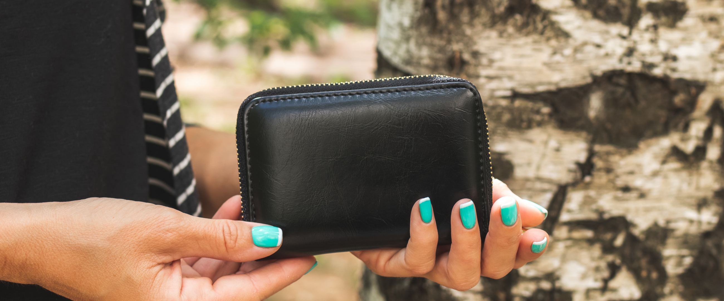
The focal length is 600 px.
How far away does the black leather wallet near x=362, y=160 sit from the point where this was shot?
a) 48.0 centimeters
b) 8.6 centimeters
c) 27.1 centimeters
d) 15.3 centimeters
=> c)
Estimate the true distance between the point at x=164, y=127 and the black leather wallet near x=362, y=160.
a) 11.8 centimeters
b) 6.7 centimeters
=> a)
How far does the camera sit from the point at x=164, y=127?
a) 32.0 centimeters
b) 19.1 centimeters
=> a)
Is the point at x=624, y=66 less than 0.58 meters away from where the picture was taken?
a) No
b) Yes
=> b)
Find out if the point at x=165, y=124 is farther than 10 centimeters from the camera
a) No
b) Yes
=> b)
